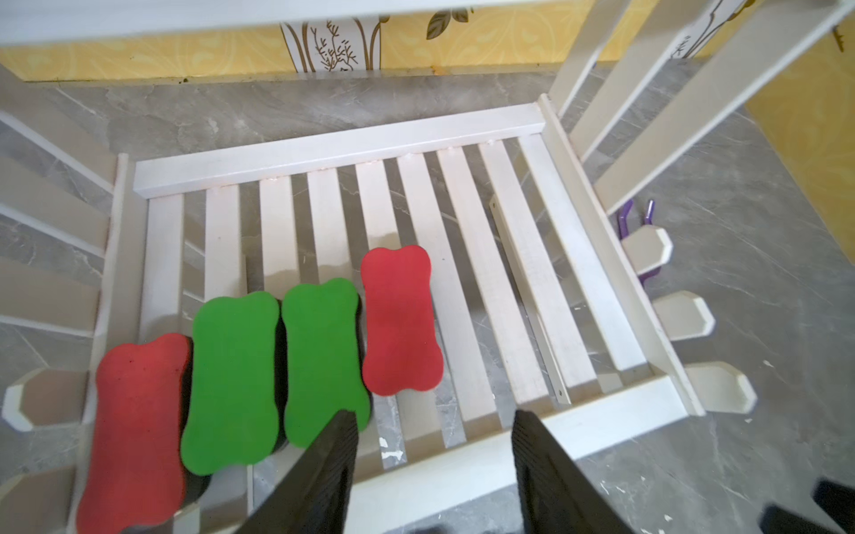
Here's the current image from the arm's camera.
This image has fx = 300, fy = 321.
Input: The red eraser @ [402, 364] sits on which side of the fingers, left or right?
[A] right
[B] left
Output: B
Input: I want to know how far the red eraser @ [402, 364] is from the camera.
[A] 14.2 cm
[B] 6.7 cm
Output: A
